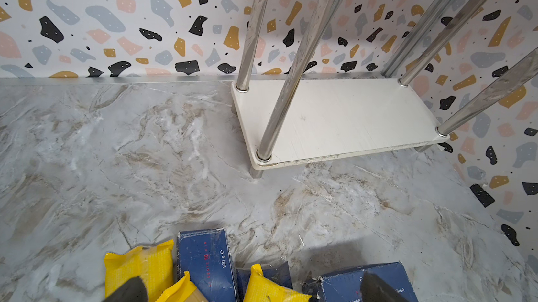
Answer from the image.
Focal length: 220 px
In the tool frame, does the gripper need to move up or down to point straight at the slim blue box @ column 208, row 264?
Go down.
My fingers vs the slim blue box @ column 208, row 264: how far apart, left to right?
It comes to 2.6 inches to the left.
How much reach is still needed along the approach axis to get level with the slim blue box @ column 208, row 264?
Approx. 5.9 inches.
